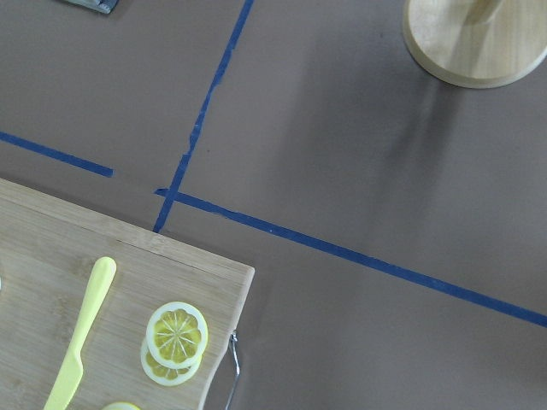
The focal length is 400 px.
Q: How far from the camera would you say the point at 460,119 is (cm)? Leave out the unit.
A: 39.6
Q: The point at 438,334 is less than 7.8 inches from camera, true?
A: No
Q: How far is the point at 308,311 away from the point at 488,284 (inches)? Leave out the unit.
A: 6.6
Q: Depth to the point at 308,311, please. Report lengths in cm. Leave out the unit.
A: 37.7
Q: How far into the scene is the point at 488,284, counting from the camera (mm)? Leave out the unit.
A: 364
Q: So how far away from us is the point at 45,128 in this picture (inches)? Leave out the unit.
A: 17.6
